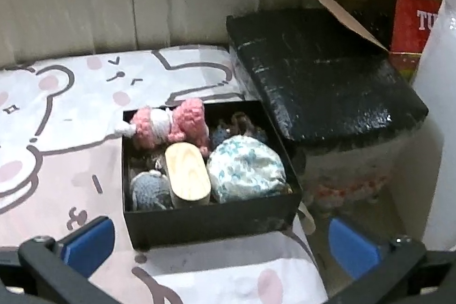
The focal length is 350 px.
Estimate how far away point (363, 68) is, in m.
0.532
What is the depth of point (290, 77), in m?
0.520
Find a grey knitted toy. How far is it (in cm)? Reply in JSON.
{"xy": [151, 194], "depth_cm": 38.5}
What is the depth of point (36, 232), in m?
0.386
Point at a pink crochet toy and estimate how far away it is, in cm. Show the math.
Location: (151, 128)
Endpoints: (117, 127), (207, 127)
Size in the image = 207 - 117 = 90 px
Actual size ≈ 11.3 cm
Distance from the camera = focal length × actual size / size in the image = 350 × 11.3 / 90 = 43.9 cm
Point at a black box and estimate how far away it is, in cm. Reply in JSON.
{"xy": [260, 215], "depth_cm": 38.7}
